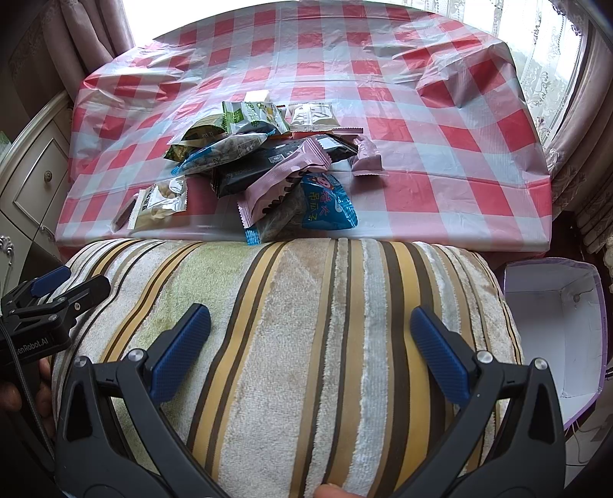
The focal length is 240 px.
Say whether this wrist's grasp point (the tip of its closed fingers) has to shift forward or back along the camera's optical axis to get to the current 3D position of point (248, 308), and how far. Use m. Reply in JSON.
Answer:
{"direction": "back", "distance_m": 0.018}

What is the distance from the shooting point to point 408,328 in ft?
0.334

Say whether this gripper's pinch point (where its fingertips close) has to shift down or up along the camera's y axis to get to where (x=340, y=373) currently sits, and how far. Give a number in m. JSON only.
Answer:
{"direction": "down", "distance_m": 0.020}

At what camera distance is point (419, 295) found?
114 millimetres

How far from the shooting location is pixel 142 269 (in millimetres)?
135

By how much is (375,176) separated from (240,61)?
0.453m

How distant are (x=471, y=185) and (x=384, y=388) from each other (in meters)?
0.246

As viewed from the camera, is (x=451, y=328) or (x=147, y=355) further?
(x=451, y=328)

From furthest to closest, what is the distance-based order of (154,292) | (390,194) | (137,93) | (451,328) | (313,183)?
(137,93)
(390,194)
(313,183)
(154,292)
(451,328)

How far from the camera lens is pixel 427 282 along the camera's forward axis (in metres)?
0.122

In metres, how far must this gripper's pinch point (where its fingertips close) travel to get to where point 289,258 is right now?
0.030

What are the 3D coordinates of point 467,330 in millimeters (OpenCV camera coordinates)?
(83, 49, 98)

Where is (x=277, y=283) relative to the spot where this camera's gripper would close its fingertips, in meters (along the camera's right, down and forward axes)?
(-0.019, -0.013, -0.007)

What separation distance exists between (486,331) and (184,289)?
175 mm

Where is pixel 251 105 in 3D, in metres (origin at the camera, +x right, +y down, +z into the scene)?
(-0.068, -0.153, 0.235)

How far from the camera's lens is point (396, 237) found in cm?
19.5

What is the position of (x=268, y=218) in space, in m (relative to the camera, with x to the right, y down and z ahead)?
(-0.032, -0.015, 0.179)

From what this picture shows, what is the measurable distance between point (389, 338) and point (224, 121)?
0.814 feet

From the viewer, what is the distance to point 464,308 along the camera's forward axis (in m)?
0.108

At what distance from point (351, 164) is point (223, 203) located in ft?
0.461

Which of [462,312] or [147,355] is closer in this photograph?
[147,355]

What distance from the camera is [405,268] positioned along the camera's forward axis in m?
0.130

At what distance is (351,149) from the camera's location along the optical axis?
20.6cm

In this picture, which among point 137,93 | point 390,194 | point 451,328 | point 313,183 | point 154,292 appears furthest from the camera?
point 137,93

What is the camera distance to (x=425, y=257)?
142 millimetres

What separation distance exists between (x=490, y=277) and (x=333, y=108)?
29.6cm

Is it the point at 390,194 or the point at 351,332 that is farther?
the point at 390,194
